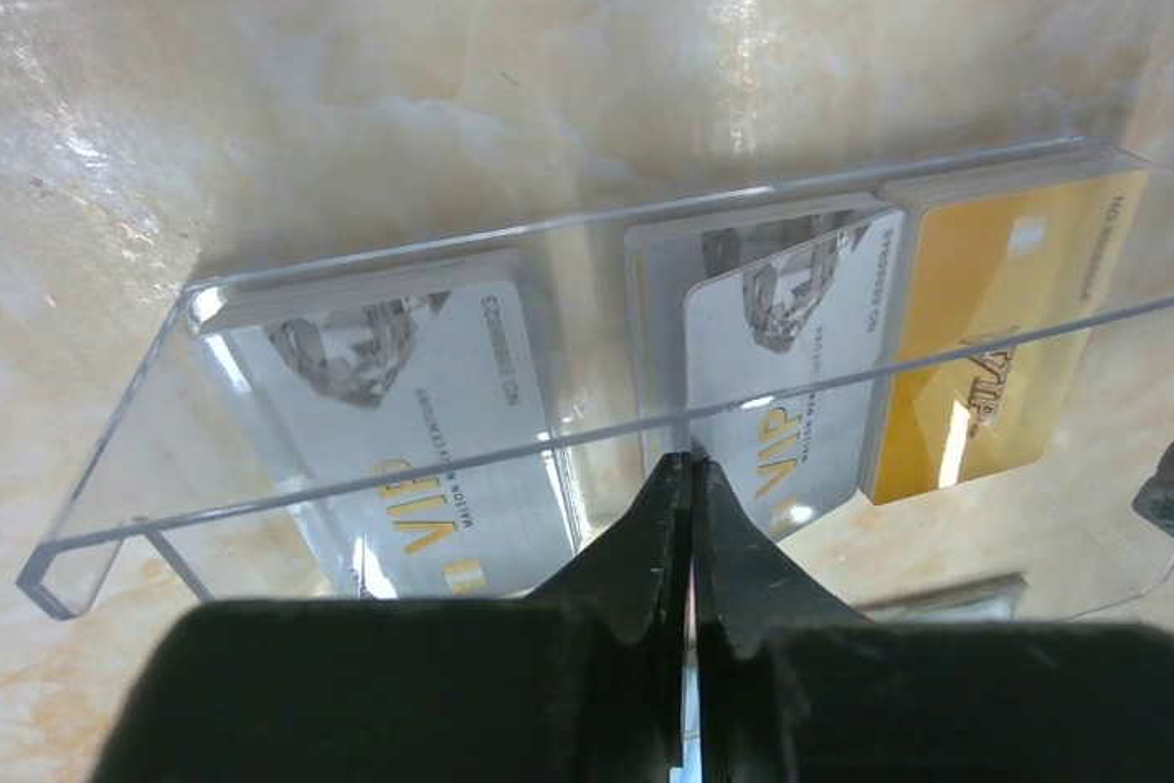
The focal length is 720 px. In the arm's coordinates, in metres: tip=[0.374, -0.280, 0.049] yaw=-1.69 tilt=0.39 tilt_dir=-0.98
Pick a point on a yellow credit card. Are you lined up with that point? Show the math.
Yellow credit card: pixel (1014, 258)
Spot straight below the gripper: (658, 412)
Error right in the picture ≈ 0.075 m
Error up in the picture ≈ 0.036 m
Picture right, in the arm's axes = (cos(yaw), sin(yaw)) = (cos(-1.69), sin(-1.69)) = (-0.119, -0.993)
Picture up, in the arm's axes = (-sin(yaw), cos(yaw)) = (0.993, -0.119)
Move = error right * picture right + error up * picture up = 0.075 * (-0.119, -0.993) + 0.036 * (0.993, -0.119) = (0.027, -0.079) m
New position = tip + move = (0.374, -0.280) + (0.027, -0.079) = (0.401, -0.359) m
Length of the move = sqrt(0.027^2 + (-0.079)^2) = 0.083 m
Lined up (within 0.02 m)? 0.083 >= 0.02, so no
